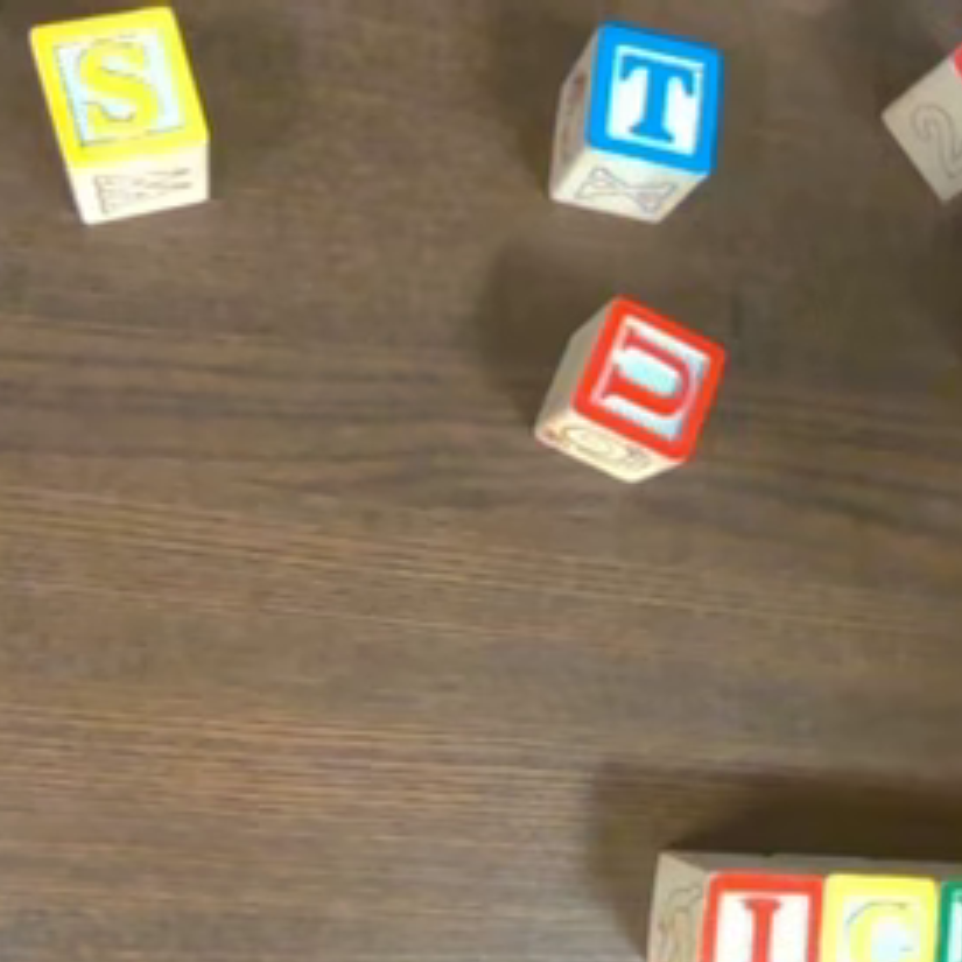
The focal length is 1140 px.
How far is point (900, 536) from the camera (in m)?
0.306
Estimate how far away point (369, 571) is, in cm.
27.4
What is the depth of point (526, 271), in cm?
28.5
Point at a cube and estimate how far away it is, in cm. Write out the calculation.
Position in the image: (110, 57)
Edges: (57, 131), (199, 93)
Apparent span = sqrt((199 - 57)**2 + (131 - 93)**2) = 147 px
Actual span ~ 3.0 cm
Depth = focal length * actual span / apparent span = 1140 * 3.0 / 147 = 23.3 cm
